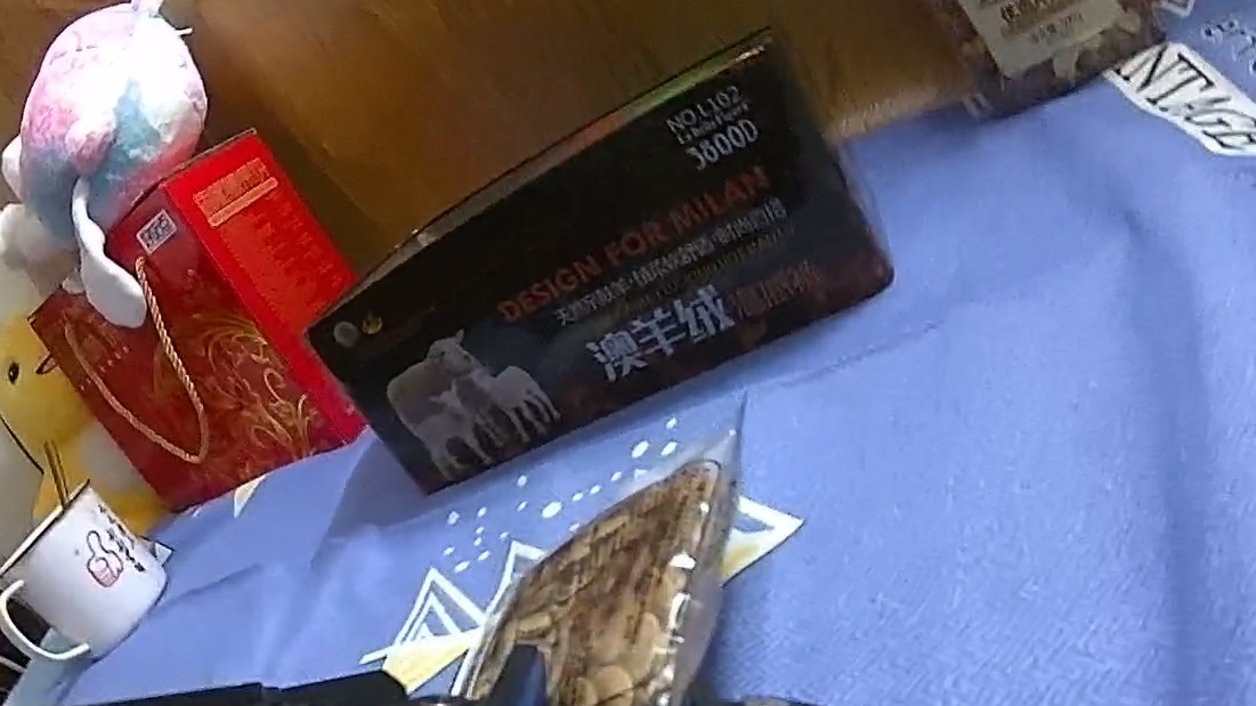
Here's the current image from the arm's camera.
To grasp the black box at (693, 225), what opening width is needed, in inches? 3.4 in
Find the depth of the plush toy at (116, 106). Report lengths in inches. 15.7 in
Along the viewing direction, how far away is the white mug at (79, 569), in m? 0.439 m
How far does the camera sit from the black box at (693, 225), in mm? 252 mm
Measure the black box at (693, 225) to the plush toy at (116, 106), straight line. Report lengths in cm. 36.5 cm
